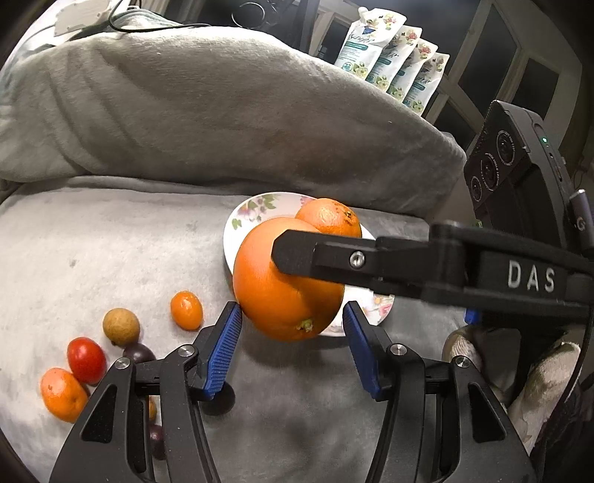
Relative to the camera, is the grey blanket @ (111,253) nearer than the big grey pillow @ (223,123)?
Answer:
yes
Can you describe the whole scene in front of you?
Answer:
My gripper is at an orange fruit, in front of a white plate with a floral pattern that has another orange fruit on it. Several small round items in orange, red, brown and dark colours lie on the soft grey fabric to the left. Behind them is a raised grey cushioned shape with a row of white pouches on top, and a black arm marked DAS reaches in from the right.
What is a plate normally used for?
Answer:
Serving or holding food
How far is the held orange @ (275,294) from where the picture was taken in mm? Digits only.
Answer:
95
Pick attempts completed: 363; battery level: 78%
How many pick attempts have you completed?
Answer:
363 pick attempts
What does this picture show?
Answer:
It shows a black gripper with blue finger pads reaching for an orange fruit by a floral plate on a grey fabric surface.
